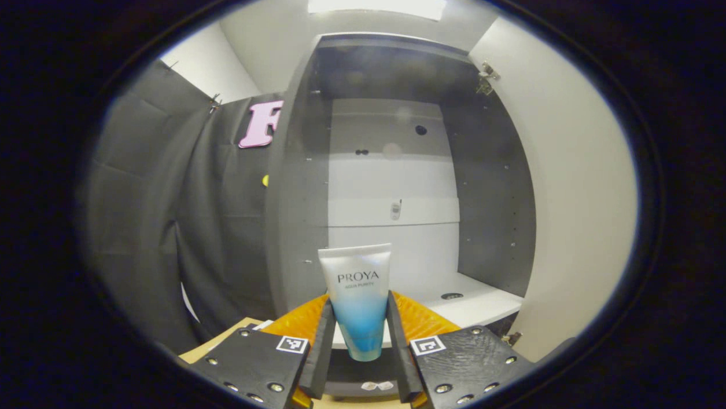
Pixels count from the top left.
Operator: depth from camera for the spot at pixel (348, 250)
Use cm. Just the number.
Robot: 11.0
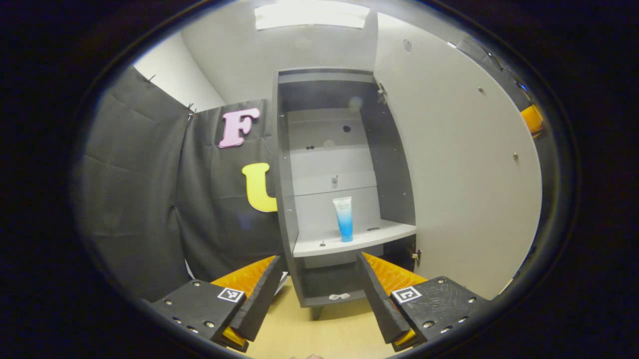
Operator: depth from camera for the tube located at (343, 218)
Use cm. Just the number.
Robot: 44.2
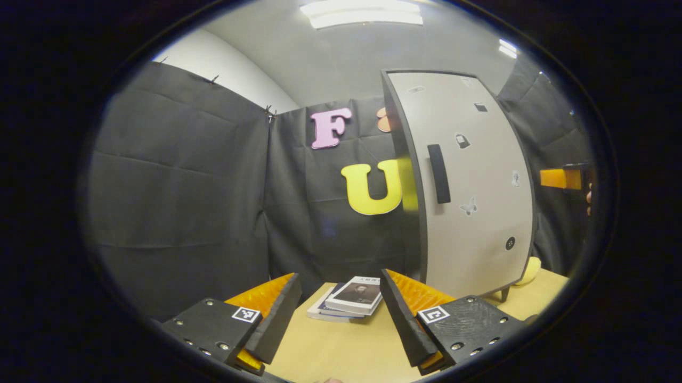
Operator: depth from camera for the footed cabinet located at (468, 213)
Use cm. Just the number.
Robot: 33.0
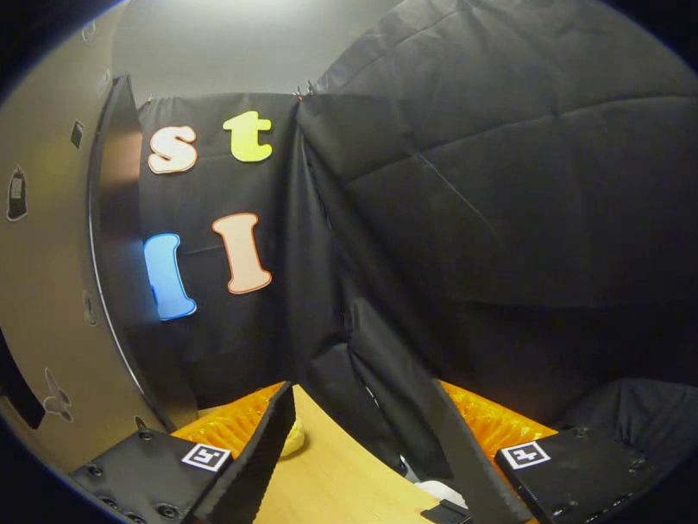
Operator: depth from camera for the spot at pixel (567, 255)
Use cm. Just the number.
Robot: 34.7
